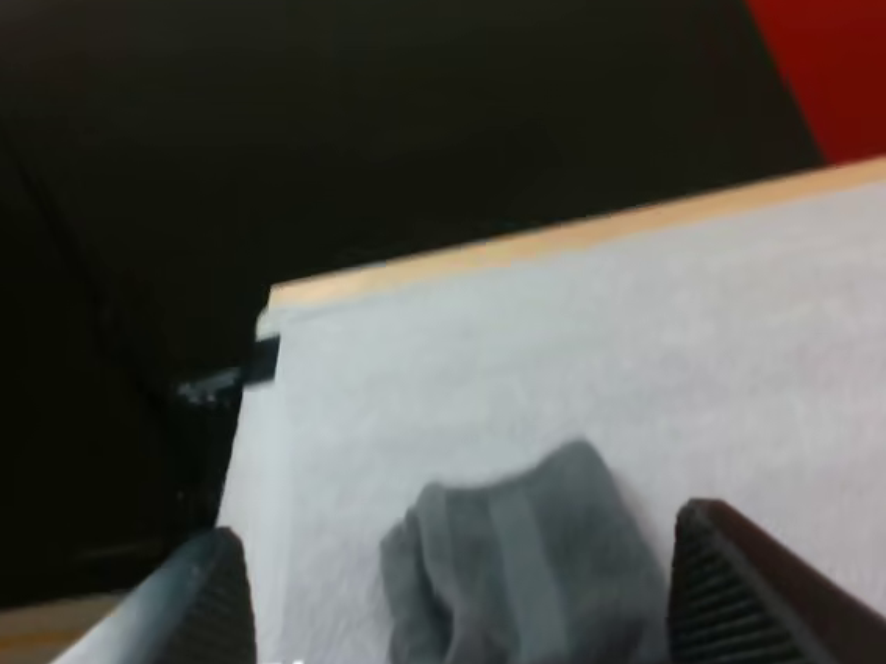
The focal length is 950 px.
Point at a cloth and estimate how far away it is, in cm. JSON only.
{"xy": [527, 588], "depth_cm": 48.9}
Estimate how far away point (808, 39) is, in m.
1.01
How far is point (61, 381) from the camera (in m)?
1.27
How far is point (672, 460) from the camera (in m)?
0.56
